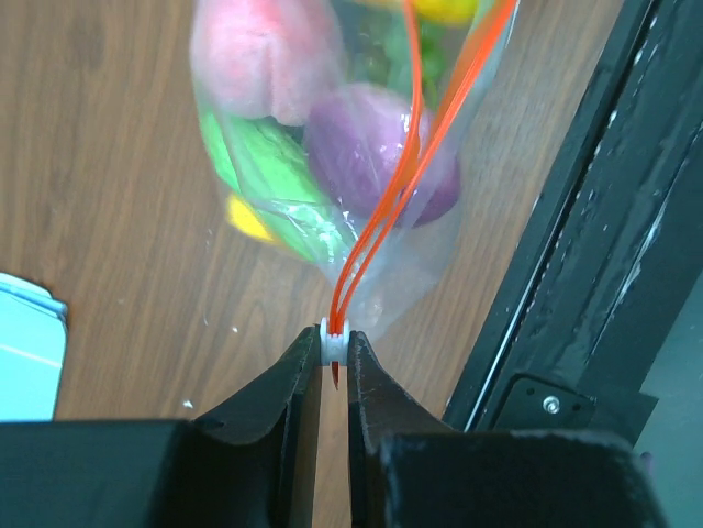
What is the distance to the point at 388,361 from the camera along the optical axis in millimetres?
364

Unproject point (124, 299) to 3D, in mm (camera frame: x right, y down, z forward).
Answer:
(-204, 28, 370)

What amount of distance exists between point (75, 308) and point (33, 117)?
162 millimetres

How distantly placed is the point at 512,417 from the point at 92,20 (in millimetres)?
460

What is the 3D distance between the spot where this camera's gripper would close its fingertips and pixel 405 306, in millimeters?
209

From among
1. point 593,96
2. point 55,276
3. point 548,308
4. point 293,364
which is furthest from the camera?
point 55,276

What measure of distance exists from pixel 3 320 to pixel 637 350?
54.1 cm

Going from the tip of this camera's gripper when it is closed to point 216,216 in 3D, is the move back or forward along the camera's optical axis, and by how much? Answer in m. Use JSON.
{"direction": "forward", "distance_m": 0.200}

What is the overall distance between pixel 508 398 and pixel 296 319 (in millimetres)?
190

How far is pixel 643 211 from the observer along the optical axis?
1.048 feet

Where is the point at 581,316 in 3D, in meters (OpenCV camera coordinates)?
(0.178, 0.039, 0.340)

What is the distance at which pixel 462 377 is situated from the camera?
364mm

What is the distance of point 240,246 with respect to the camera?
35.2 centimetres

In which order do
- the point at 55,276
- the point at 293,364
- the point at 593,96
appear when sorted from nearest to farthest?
the point at 293,364, the point at 593,96, the point at 55,276

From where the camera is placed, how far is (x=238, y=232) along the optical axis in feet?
1.148

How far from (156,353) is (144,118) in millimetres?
199

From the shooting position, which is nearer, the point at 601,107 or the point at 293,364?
the point at 293,364

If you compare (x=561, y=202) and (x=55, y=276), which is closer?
(x=561, y=202)

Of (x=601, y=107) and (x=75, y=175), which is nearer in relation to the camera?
(x=601, y=107)

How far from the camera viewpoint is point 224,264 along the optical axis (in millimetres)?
356

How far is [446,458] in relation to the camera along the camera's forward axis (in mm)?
32

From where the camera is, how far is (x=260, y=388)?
9.2 cm

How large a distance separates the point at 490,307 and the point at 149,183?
0.296 m

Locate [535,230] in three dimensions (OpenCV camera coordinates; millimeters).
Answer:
(138, -29, 334)

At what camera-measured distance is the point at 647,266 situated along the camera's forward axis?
0.325 m

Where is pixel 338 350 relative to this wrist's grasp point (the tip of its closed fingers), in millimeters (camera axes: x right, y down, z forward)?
(2, 2, -10)

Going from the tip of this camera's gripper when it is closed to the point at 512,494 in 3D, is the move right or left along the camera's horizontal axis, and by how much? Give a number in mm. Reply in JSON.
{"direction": "right", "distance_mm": 19}
